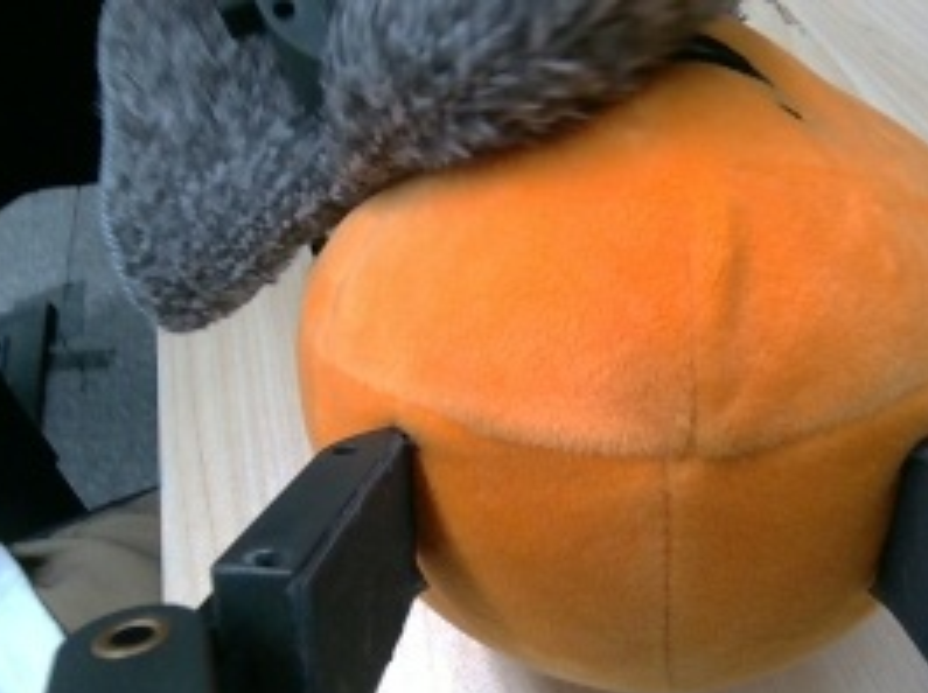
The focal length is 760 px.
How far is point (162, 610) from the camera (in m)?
0.07
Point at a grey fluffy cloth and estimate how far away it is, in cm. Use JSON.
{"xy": [456, 78], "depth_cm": 9.4}
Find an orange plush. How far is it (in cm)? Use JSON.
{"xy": [663, 316], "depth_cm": 7.9}
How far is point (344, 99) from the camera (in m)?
0.10
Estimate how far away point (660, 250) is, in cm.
9.1
